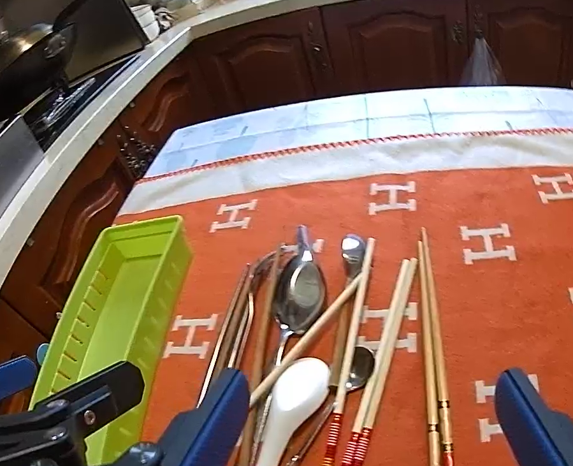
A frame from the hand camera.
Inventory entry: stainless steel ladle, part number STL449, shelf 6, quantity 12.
**In this image, which is closer: the spot at pixel x=545, y=178 or the spot at pixel x=253, y=196?**
the spot at pixel x=545, y=178

**what is distance of the large metal spoon at pixel x=300, y=292 to the camera
Measure in meters.**
0.309 m

**Could you work out the distance between the large metal spoon at pixel x=300, y=292 and the white ceramic spoon at pixel x=285, y=410 in meters?**
0.097 m

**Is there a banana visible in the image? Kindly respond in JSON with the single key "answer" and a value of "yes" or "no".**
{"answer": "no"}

**The white ceramic spoon at pixel x=285, y=410 — depth in meters?**
0.245 m

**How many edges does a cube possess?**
A cube possesses twelve edges.

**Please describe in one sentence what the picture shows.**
A robotic gripper is positioned above a group of chopsticks and spoons lying beside a green plastic container in a kitchen.

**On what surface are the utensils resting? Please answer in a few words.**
A reddish-orange patterned cloth

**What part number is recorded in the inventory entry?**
STL449

